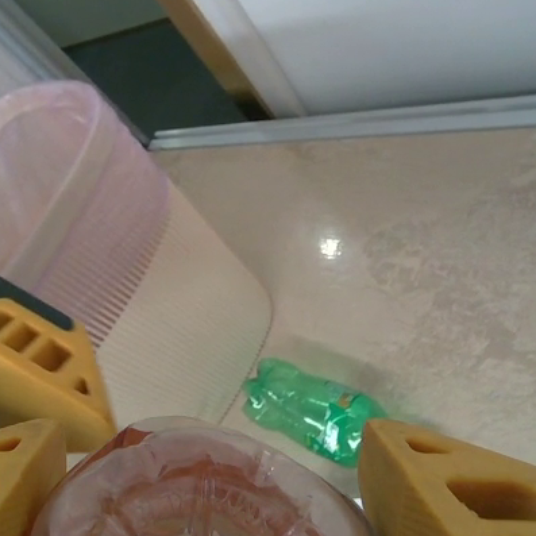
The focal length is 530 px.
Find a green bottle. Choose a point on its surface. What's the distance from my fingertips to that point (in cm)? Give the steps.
Where the fingertips would meet: pixel (215, 443), depth ≈ 9.4 cm
Green bottle: pixel (317, 411), depth ≈ 43.3 cm
Forward = object depth − fingertip depth = 43.3 − 9.4 = 33.9 cm
Right of the fingertips ≈ 8.6 cm
Down from the fingertips ≈ 9.6 cm
Distance = √(forward² + right² + down²) = √(33.9² + 8.6² + 9.6²) = 36.3 cm
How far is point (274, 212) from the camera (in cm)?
66.0
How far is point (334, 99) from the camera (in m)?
0.761
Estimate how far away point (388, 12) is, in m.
0.593
